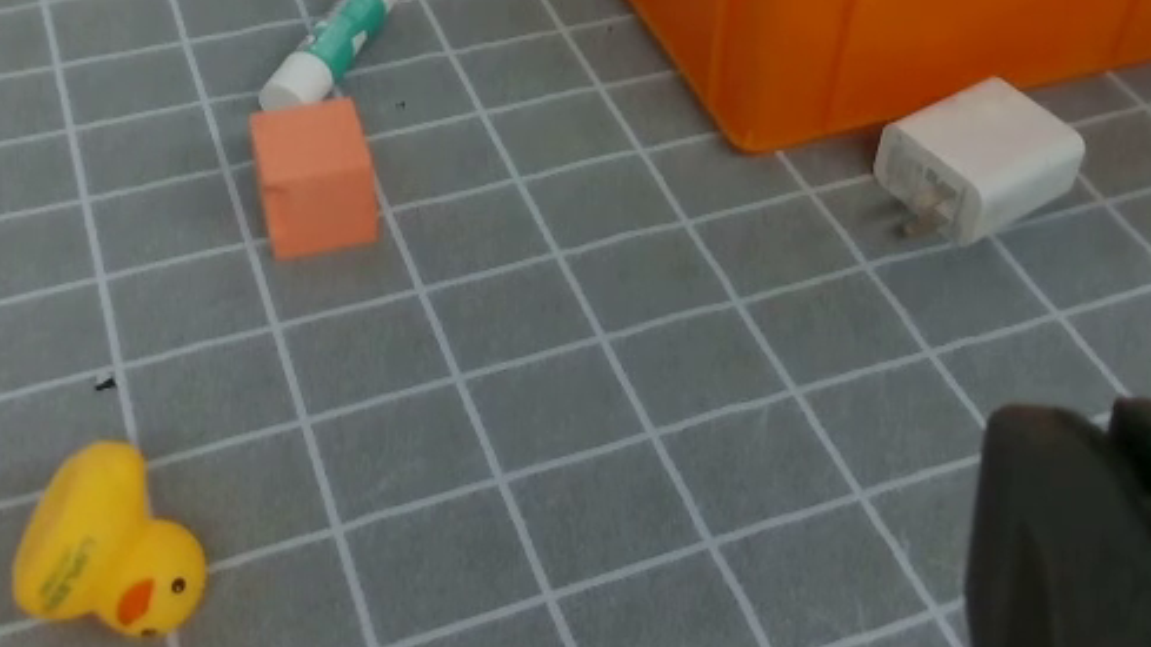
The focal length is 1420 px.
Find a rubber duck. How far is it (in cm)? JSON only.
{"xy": [97, 554], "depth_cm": 36.3}
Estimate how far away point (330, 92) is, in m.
0.544
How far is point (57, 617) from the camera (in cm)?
37.1
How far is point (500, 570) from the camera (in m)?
0.401
